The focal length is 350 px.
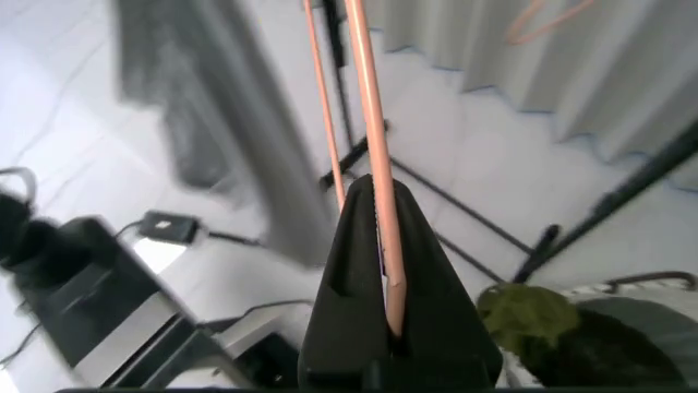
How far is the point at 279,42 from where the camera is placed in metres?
1.73

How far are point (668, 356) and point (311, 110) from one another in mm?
1367

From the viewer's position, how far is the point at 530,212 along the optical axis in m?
1.20

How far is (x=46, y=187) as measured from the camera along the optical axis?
1452 mm

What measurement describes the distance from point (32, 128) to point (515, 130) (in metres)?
2.14

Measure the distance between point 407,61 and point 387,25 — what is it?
0.570ft

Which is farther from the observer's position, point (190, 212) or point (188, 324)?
point (190, 212)

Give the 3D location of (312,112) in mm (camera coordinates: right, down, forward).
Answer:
(-147, -357, 1507)

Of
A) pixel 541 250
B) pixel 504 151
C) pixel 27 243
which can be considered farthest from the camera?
pixel 504 151

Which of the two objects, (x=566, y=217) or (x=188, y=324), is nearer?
(x=188, y=324)

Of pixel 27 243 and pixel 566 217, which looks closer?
pixel 27 243

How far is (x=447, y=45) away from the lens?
1.42 metres

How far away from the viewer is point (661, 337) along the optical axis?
799 millimetres

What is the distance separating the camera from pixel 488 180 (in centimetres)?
126.9

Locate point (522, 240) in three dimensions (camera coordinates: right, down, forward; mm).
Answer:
(584, 147, 1157)

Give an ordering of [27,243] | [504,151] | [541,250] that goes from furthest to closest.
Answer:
[504,151]
[541,250]
[27,243]

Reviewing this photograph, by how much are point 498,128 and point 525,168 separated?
0.640ft

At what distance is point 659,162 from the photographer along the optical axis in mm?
522

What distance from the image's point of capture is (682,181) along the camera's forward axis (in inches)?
44.83

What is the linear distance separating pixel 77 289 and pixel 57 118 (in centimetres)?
155.7

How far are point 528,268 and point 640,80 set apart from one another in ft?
2.10

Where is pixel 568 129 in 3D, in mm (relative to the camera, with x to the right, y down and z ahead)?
(788, -237, 1236)

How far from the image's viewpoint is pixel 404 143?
1380 mm
